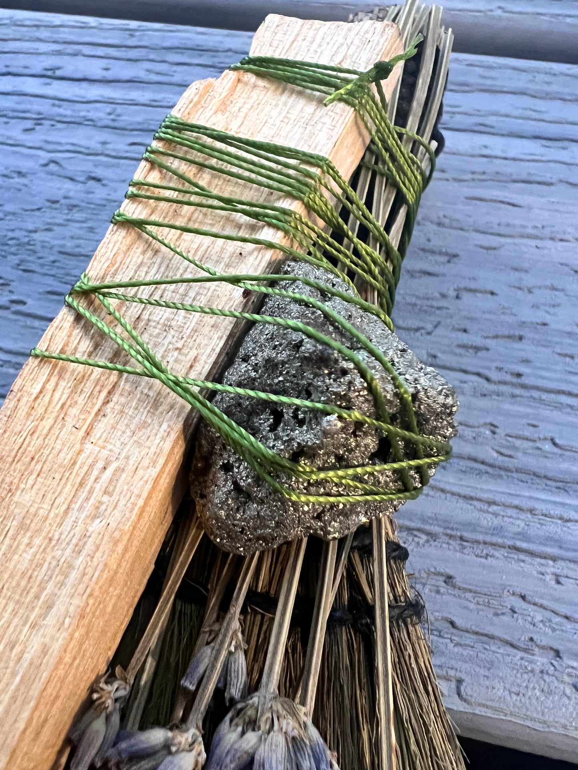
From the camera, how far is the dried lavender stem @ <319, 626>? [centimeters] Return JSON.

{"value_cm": 10.9}

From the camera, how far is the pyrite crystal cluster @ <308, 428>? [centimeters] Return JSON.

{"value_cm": 10.0}

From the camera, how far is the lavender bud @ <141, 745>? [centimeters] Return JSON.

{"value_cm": 9.6}

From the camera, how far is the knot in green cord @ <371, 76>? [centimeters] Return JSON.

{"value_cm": 12.8}

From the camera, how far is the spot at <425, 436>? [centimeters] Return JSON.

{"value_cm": 10.5}

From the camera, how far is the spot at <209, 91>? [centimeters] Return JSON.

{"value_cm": 12.7}

